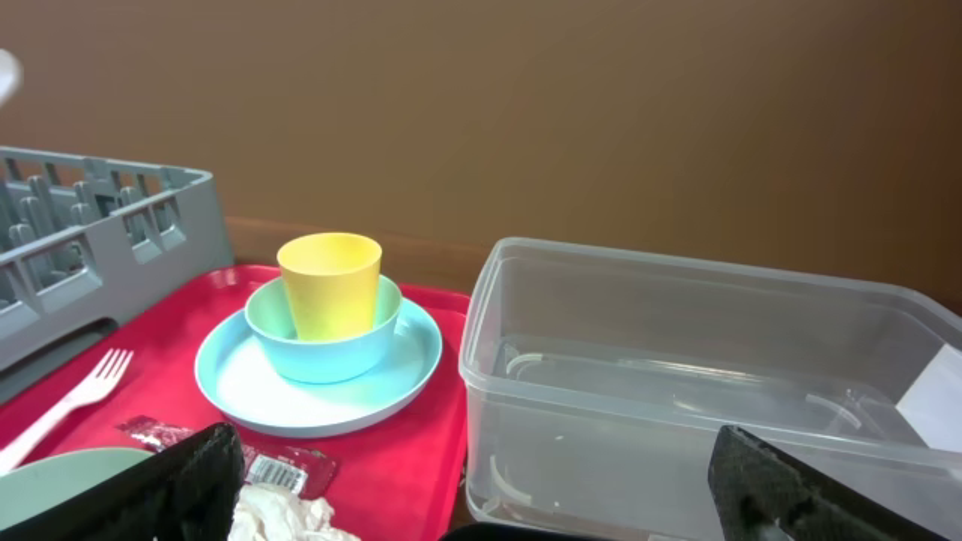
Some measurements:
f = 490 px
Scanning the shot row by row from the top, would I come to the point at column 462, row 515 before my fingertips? No.
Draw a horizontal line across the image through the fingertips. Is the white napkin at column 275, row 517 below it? Yes.
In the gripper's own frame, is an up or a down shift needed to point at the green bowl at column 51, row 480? Move down.
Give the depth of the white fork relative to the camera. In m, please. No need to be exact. Estimated at 0.35 meters.
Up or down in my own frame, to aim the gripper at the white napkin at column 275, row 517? The gripper should go down.
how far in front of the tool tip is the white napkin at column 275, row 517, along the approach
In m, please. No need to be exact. 0.09 meters in the pointing direction.
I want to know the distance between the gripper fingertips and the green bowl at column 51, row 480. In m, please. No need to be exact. The gap is 0.26 meters.
